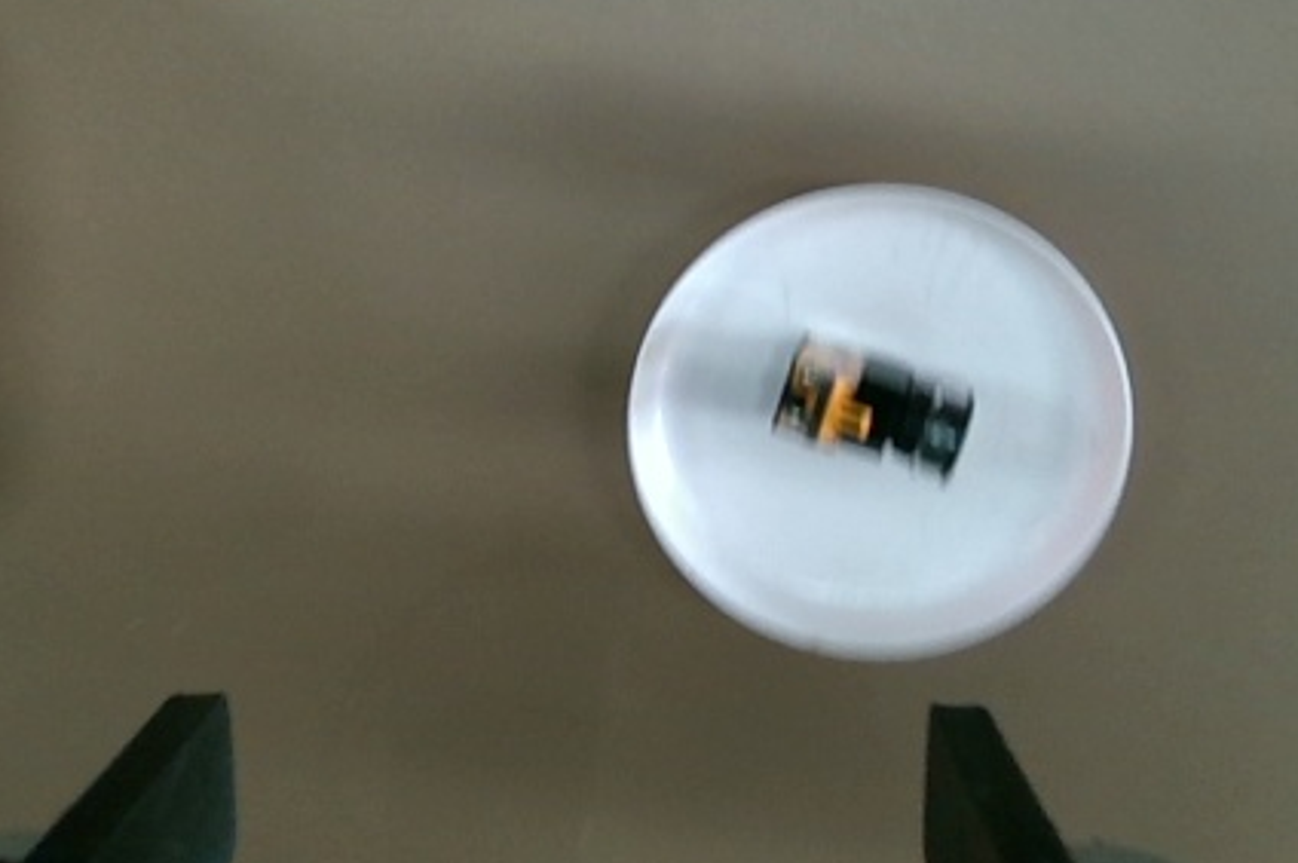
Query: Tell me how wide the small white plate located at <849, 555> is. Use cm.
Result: 18.7 cm
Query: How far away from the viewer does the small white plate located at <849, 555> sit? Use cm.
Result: 47.3 cm
